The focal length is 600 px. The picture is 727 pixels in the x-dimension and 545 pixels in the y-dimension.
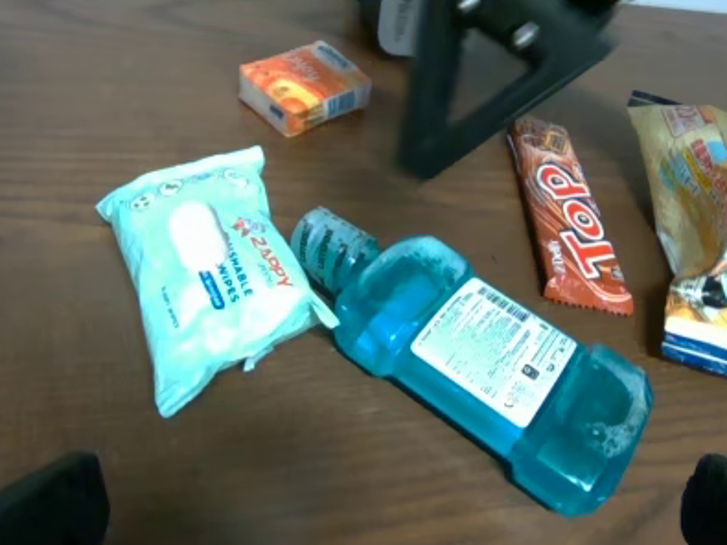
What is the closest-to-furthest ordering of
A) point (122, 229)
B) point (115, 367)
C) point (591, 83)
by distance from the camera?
point (115, 367)
point (122, 229)
point (591, 83)

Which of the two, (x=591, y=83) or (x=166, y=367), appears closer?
(x=166, y=367)

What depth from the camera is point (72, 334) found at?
0.862 ft

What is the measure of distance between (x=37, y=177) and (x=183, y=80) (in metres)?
0.129

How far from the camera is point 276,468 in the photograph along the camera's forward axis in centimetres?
23.7

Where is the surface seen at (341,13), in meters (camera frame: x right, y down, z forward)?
(-0.019, -0.229, 0.530)

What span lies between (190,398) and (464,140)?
0.484 ft

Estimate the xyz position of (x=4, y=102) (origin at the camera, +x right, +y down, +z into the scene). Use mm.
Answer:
(-212, -101, 361)

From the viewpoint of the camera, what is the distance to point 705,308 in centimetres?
30.9

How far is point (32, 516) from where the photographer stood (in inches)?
3.15

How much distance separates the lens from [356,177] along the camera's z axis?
0.373 meters

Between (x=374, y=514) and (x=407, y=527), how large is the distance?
0.014m

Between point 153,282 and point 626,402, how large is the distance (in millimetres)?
203

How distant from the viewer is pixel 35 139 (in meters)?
0.345

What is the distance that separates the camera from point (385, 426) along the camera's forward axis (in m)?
0.259

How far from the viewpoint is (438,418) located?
265 millimetres

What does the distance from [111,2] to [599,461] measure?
1.534 feet

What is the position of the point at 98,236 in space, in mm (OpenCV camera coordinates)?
(-132, -18, 303)

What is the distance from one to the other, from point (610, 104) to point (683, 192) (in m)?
0.179

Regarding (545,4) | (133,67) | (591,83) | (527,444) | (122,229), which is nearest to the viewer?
(545,4)

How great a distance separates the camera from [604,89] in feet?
1.741

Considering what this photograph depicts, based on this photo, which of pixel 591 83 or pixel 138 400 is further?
pixel 591 83

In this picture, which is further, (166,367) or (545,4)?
(166,367)
